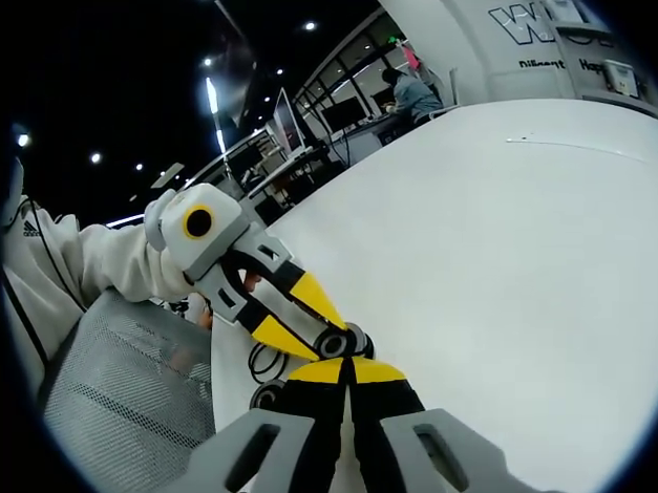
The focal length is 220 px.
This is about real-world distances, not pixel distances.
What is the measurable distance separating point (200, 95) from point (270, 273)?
3.829m

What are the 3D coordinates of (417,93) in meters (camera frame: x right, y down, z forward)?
(0.756, -1.365, 1.515)

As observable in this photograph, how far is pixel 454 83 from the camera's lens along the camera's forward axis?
1.325 metres

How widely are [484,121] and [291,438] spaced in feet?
2.299

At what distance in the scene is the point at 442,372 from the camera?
0.322 ft

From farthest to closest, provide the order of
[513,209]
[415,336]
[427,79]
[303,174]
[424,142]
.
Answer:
[303,174] → [427,79] → [424,142] → [513,209] → [415,336]

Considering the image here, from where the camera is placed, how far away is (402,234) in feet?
0.754

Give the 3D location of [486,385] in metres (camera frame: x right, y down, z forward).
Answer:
(0.080, 0.071, 0.076)

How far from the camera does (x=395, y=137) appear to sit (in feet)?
6.287

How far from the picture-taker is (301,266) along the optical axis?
296 mm

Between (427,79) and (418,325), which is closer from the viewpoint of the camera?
(418,325)

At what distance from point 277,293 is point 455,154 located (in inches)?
14.73

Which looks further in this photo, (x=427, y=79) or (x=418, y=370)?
(x=427, y=79)

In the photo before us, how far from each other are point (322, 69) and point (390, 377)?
5077 millimetres

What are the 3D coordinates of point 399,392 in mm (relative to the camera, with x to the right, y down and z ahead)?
(26, 55, 67)

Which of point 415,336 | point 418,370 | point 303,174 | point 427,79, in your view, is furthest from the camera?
point 303,174

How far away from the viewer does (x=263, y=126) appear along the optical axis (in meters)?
4.560

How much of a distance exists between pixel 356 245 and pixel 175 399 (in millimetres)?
287

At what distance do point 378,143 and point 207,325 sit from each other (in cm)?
195.4

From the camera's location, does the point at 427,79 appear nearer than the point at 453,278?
No

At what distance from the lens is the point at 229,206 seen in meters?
0.179

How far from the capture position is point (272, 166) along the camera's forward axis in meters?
4.070

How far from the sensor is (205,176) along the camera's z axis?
4489 millimetres
